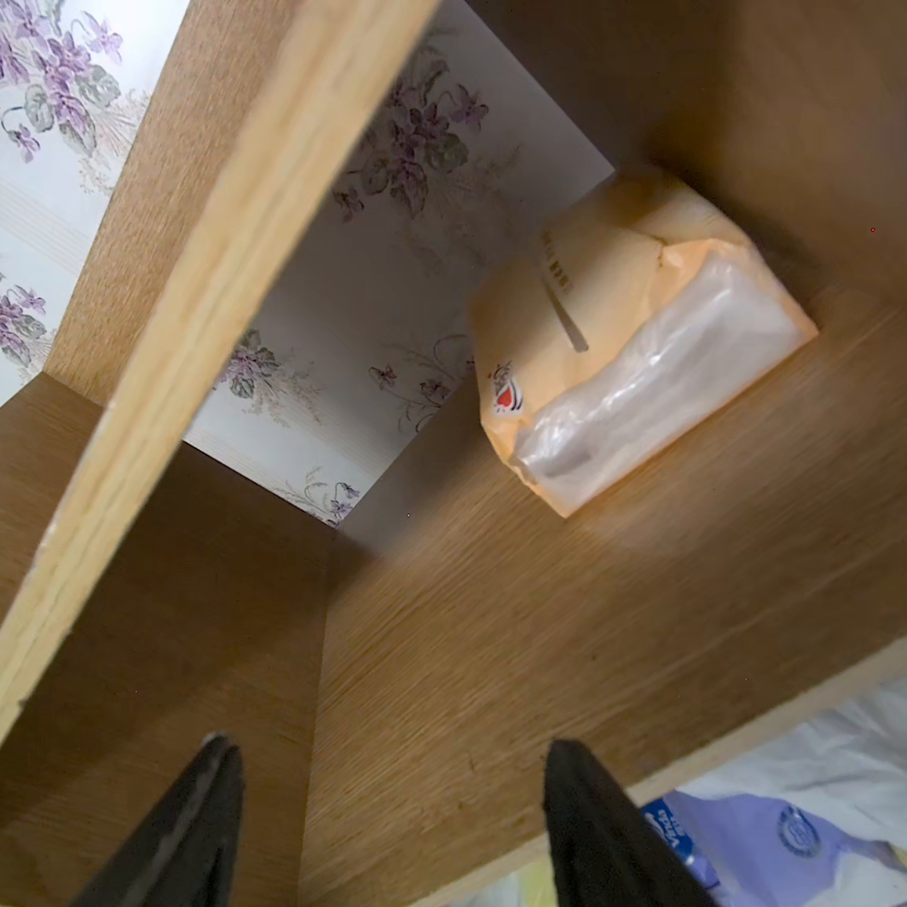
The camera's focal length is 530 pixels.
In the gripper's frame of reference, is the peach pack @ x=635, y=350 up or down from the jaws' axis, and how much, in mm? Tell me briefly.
Just 45 mm up.
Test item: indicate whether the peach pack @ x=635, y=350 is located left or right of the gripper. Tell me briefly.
The peach pack @ x=635, y=350? right.
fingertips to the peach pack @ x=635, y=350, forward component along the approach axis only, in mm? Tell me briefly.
101 mm along the approach axis.
